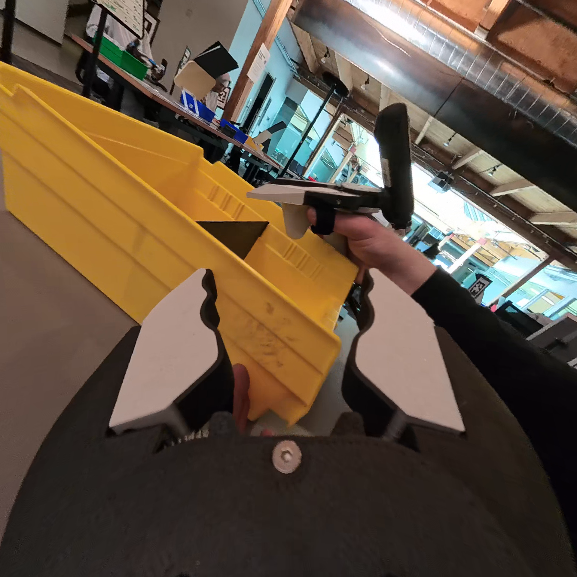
[request] Tell me the distance between the camera and the spot at pixel <278, 232>. In centimeters, please. No need to be exact.
[reply] 33 centimetres.
[request] What's the camera depth reading for the spot at pixel <555, 376>? In centimeters, please. No need to be exact.
[reply] 26 centimetres.
[request] I'd like the distance from the camera to the spot at pixel <406, 258>. In centimeters, please. No need to be exact.
[reply] 28 centimetres.
